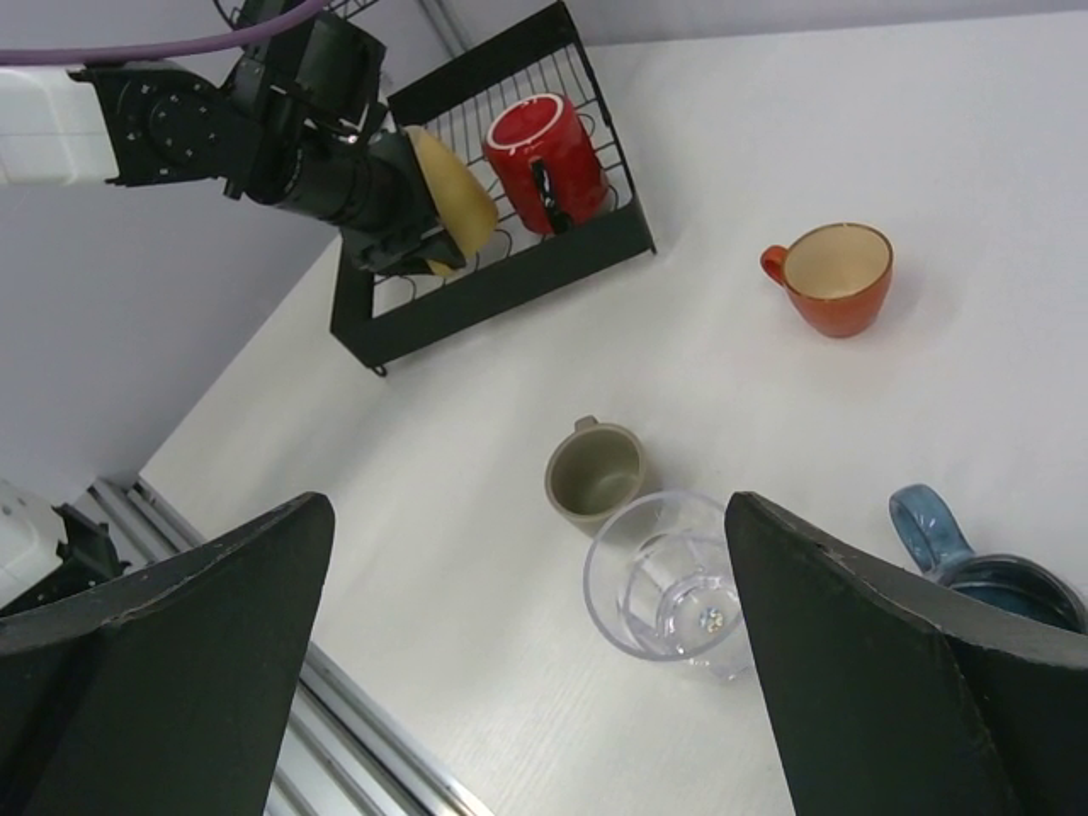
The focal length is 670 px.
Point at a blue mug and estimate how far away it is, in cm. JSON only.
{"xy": [1014, 585], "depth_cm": 26.3}
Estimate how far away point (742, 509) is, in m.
0.14
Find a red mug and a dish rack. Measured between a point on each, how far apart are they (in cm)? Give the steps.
Red mug: at (538, 148), depth ≈ 52.8 cm
Dish rack: at (386, 315), depth ≈ 55.6 cm
Difference in the image plane ≈ 18.0 cm
Depth difference = 55.6 - 52.8 = 2.8 cm
Straight-line distance = sqrt(difference in the image plane^2 + depth difference^2) = sqrt(18.0^2 + 2.8^2) = 18.2 cm
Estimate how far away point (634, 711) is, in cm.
37.1
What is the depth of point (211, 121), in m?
0.36
